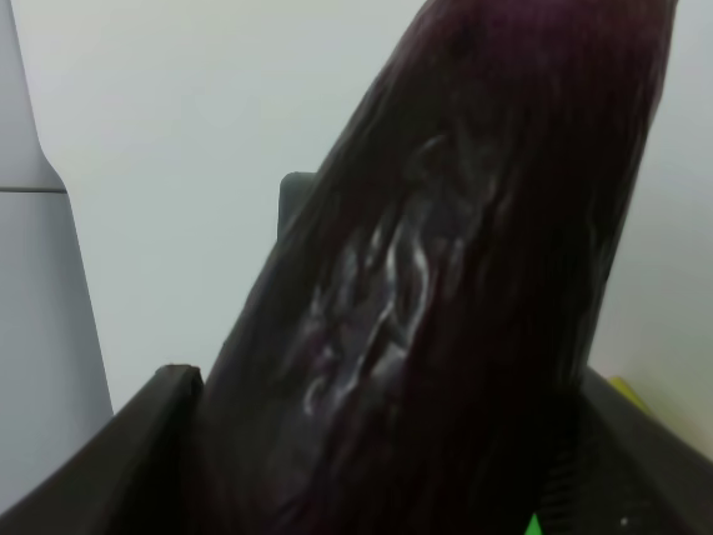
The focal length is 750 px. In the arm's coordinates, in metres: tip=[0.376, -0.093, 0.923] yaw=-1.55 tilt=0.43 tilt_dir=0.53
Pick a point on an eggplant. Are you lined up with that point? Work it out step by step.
Eggplant: pixel (403, 356)
Going straight down, the gripper lands at: (367, 433)
Error right in the image ≈ 0.011 m
Error up in the image ≈ 0.018 m
Image right, in the arm's axes = (cos(yaw), sin(yaw)) = (cos(-1.55), sin(-1.55)) = (0.021, -1.000)
Image up, in the arm's axes = (-sin(yaw), cos(yaw)) = (1.000, 0.021)
Move = error right × image right + error up × image up = 0.011 × (0.021, -1.000) + 0.018 × (1.000, 0.021) = (0.018, -0.011) m
New position = tip + move = (0.376, -0.093) + (0.018, -0.011) = (0.394, -0.104) m
Distance to move = √(0.018² + (-0.011)²) = 0.021 m
Lined up (within 0.02 m)? 0.021 ≥ 0.02, so no
